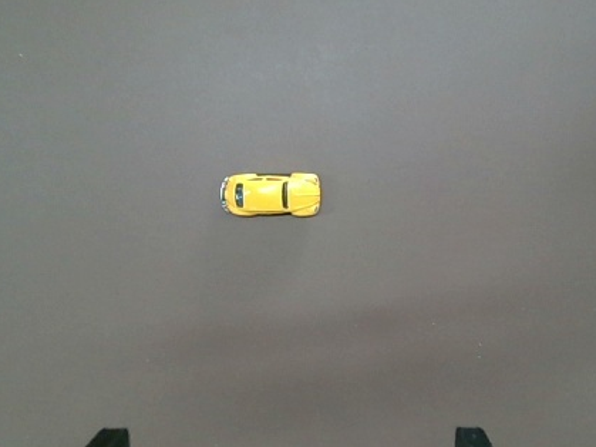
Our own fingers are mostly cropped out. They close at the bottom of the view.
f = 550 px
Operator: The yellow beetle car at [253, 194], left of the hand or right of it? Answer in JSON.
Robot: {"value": "left"}
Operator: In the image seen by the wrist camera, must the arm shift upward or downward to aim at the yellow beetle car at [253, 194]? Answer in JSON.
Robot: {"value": "up"}
